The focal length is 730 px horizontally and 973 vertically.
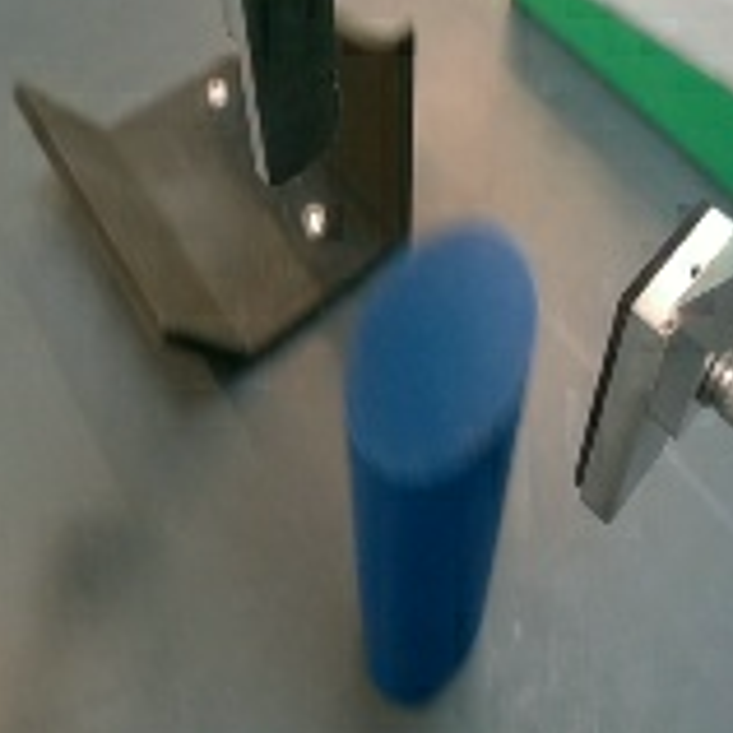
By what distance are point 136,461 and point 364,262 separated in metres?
0.102

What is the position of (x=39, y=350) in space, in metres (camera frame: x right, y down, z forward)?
(-0.124, -0.004, 0.281)

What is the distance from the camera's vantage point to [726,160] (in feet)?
0.996

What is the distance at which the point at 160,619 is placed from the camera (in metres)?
0.229

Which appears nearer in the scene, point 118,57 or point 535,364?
point 535,364

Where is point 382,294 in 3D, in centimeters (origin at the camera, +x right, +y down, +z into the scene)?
(0.4, -1.1, 15.5)

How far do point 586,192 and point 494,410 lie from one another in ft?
0.639

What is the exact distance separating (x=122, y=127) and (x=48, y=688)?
18.6 centimetres

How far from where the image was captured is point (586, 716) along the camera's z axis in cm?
20.9

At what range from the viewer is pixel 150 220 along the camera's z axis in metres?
0.291

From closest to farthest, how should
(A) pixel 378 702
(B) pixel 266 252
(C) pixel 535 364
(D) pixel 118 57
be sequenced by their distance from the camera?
(A) pixel 378 702, (C) pixel 535 364, (B) pixel 266 252, (D) pixel 118 57

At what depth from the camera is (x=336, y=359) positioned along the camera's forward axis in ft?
0.897

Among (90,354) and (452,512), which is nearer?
(452,512)

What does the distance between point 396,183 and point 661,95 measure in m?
0.134

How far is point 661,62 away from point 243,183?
185mm

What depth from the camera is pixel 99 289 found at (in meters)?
0.294

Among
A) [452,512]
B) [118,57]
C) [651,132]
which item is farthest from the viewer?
[118,57]

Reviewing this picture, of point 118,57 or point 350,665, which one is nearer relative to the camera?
point 350,665

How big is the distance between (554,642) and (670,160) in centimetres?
18.3

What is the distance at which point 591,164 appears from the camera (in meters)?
0.318

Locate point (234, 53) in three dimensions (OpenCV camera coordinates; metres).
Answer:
(-0.061, -0.110, 0.349)

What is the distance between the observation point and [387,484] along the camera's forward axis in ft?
0.450

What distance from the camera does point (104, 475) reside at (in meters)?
0.254
